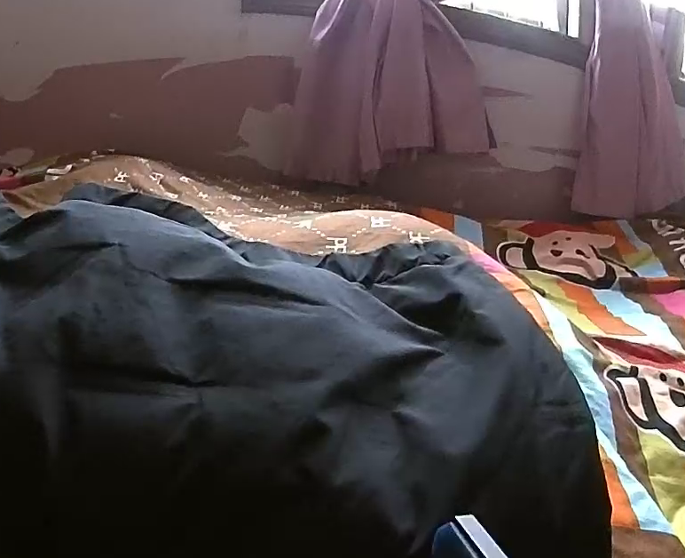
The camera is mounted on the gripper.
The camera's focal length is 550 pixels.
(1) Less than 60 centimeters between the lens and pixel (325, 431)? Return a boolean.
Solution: true
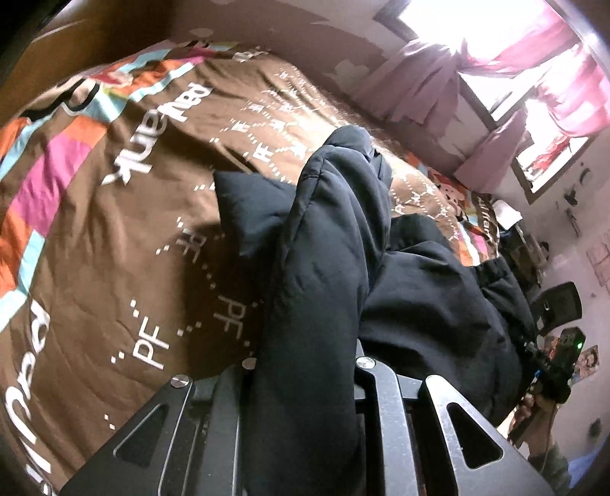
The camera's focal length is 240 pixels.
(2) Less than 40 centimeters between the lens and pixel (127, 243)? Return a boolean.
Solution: true
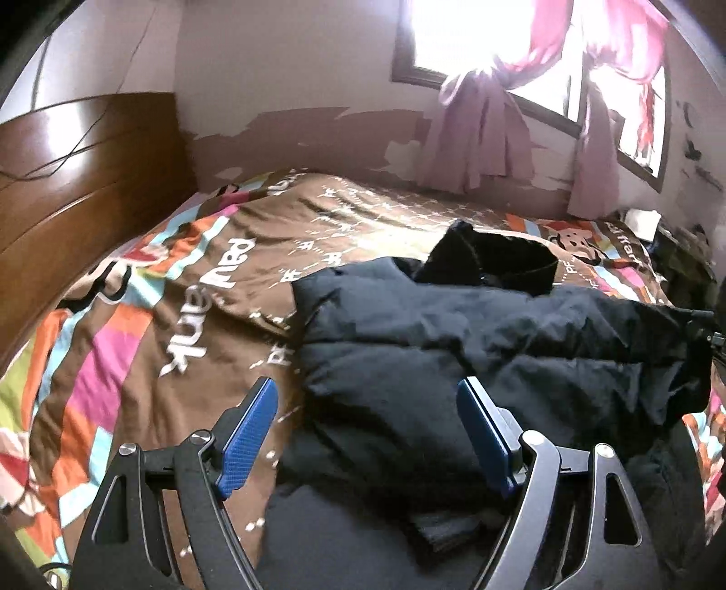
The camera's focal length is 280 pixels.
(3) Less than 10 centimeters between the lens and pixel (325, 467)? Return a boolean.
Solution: false
